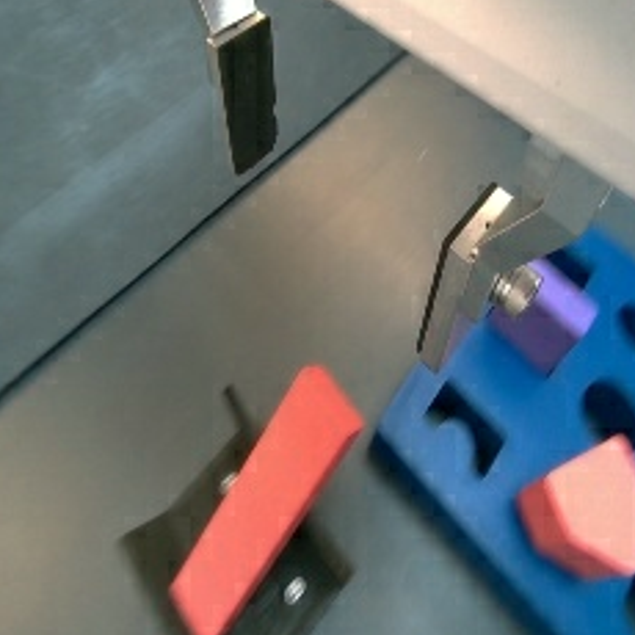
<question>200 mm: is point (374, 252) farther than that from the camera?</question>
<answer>yes</answer>
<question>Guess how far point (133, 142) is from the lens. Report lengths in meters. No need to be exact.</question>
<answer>0.38 m</answer>
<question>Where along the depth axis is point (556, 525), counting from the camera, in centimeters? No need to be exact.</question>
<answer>24 cm</answer>
